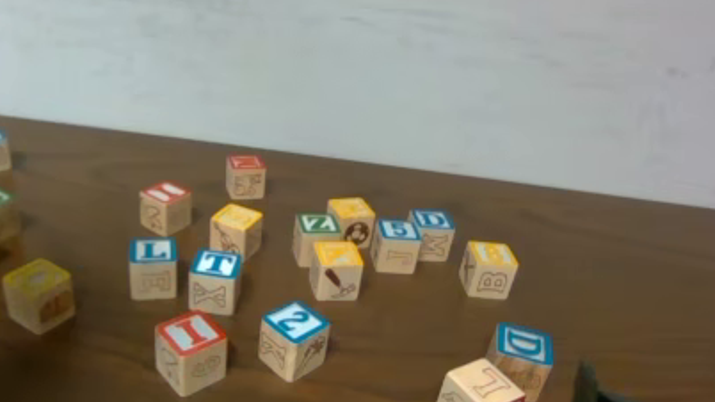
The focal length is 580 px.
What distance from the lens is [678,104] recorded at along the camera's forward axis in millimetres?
607

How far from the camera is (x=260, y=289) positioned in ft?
1.318

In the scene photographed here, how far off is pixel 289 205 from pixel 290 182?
4.7 centimetres

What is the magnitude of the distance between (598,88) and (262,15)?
0.331 m

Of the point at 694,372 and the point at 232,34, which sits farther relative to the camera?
the point at 232,34

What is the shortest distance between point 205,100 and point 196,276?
29.3 cm

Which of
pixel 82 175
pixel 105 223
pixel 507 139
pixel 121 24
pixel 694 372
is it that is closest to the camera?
pixel 694 372

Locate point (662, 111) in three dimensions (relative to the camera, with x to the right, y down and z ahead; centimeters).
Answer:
(29.2, -8.5, 61.0)

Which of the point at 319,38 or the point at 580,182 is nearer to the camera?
the point at 319,38

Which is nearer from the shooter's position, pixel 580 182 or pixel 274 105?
pixel 274 105

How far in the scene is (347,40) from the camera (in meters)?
0.574

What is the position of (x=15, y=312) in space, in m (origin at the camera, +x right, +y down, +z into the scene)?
(-0.208, 0.067, 0.322)

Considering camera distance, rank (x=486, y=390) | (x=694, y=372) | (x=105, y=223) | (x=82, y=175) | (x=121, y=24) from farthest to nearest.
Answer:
(x=121, y=24) → (x=82, y=175) → (x=105, y=223) → (x=694, y=372) → (x=486, y=390)

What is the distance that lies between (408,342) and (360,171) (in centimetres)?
26.0

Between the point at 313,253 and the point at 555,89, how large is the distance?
32.7 centimetres

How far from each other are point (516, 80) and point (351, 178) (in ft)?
0.605

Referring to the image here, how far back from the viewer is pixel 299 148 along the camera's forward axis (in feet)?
2.042

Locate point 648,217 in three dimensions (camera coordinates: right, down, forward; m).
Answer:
(0.282, 0.018, 0.610)

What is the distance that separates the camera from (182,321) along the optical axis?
31.1 cm

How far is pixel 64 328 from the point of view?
33.0 cm

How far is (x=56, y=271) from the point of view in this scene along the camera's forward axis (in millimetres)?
329

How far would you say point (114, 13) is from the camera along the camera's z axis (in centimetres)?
55.6

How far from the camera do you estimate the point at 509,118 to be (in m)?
0.611
